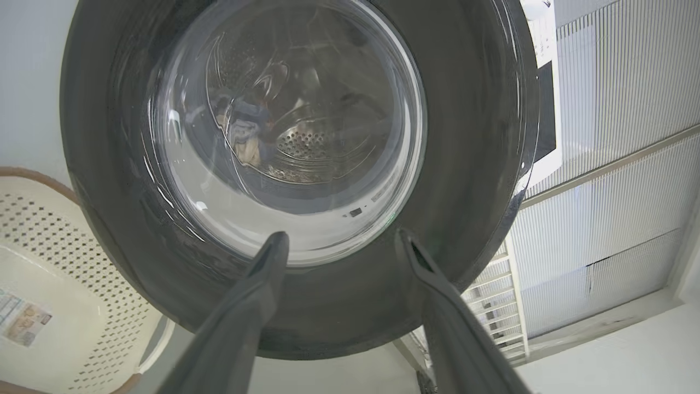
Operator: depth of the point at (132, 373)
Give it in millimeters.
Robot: 323 millimeters
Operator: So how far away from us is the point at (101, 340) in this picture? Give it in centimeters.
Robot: 39.2 centimeters
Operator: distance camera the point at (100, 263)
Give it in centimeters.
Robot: 40.6 centimeters
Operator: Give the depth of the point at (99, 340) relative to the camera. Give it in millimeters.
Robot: 392 millimeters
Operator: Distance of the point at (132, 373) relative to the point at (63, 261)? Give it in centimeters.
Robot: 21.9 centimeters
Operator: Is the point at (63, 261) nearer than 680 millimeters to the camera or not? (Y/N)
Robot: Y
